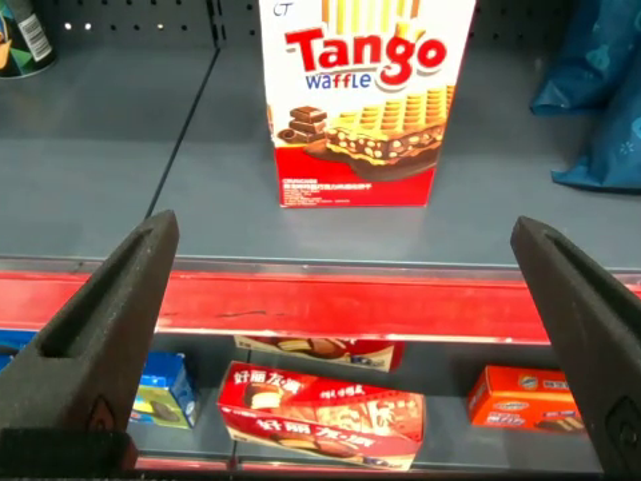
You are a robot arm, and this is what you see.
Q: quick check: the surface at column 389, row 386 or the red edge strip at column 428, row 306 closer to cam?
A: The red edge strip at column 428, row 306 sits closer.
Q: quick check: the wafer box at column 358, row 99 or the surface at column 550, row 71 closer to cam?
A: The wafer box at column 358, row 99 sits closer.
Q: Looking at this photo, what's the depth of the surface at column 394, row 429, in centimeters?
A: 48.3 centimeters, roughly.
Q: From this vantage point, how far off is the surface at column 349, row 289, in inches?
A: It's about 9.8 inches away.
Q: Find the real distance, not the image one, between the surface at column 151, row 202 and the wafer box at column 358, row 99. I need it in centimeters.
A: That's roughly 15.3 centimeters.
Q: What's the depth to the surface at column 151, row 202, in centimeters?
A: Somewhere near 28.9 centimeters.
